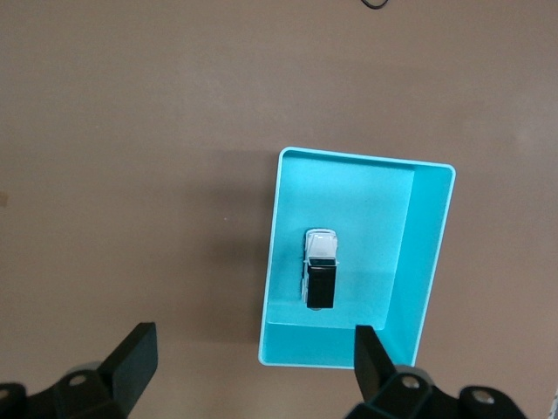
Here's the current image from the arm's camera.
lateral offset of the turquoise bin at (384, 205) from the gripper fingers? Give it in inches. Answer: right: 7.4 inches
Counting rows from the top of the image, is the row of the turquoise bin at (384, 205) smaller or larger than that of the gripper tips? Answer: smaller
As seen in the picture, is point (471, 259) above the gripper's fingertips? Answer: yes
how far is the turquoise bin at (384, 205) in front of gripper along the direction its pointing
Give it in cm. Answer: ~40.1 centimetres
